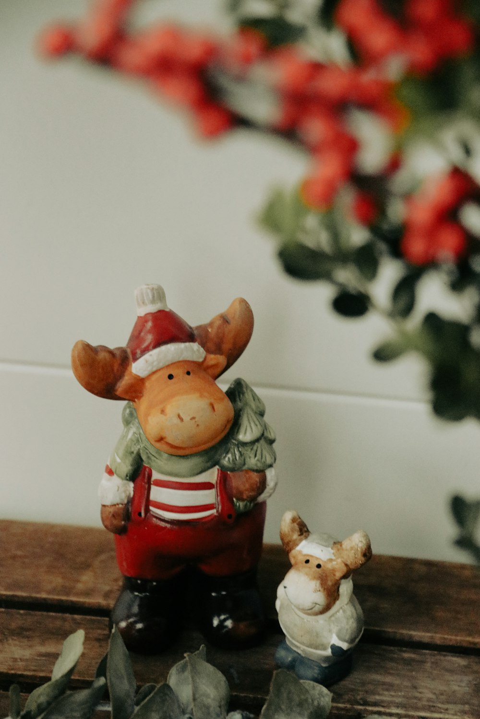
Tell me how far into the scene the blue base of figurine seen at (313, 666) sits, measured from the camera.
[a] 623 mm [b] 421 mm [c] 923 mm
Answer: b
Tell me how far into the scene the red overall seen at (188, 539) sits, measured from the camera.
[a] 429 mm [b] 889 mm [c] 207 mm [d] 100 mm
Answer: a
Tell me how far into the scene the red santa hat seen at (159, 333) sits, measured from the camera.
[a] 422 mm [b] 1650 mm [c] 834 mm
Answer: a
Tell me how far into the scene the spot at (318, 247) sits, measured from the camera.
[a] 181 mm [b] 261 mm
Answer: b
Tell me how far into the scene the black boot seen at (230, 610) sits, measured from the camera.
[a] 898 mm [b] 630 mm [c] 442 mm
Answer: c
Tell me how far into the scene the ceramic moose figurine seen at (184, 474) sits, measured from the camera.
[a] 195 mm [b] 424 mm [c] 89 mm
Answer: b
